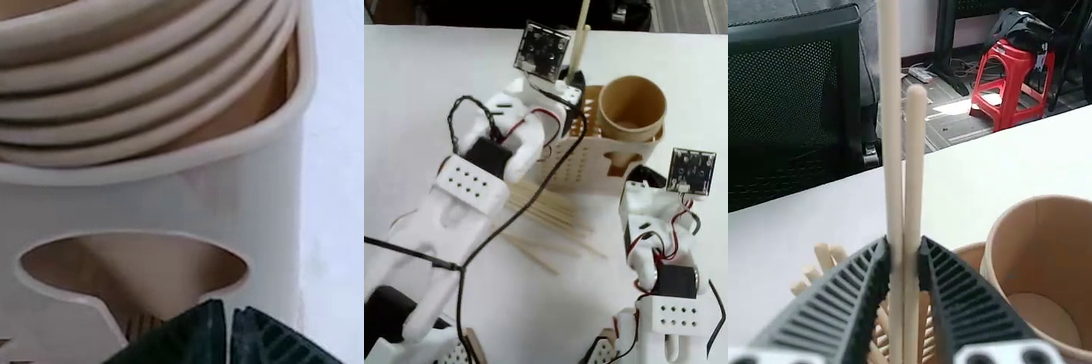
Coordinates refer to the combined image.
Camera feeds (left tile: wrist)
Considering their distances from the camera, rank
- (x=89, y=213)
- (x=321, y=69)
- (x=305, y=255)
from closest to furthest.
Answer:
(x=89, y=213) → (x=305, y=255) → (x=321, y=69)

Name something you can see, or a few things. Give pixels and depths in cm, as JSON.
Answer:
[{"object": "cups", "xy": [86, 10], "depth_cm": 8.6}]

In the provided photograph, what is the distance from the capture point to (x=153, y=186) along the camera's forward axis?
114mm

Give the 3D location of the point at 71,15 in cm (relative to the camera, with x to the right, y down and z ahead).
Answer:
(-1.5, -2.2, 8.7)

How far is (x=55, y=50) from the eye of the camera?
9.1 centimetres

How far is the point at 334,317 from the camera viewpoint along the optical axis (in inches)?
9.64

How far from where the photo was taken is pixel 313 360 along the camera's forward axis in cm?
10.8

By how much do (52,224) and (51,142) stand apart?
0.025 metres

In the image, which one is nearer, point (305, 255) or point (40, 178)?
point (40, 178)

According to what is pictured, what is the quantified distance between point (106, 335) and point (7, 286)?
0.105ft

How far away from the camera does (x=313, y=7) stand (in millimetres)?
368

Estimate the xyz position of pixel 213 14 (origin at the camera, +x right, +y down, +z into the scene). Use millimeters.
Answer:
(5, -24, 91)

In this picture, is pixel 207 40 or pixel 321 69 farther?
pixel 321 69

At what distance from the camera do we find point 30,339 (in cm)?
16.8

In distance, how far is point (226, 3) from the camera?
0.092 metres

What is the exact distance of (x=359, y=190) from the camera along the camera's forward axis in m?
0.282

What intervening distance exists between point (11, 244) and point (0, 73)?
47 mm
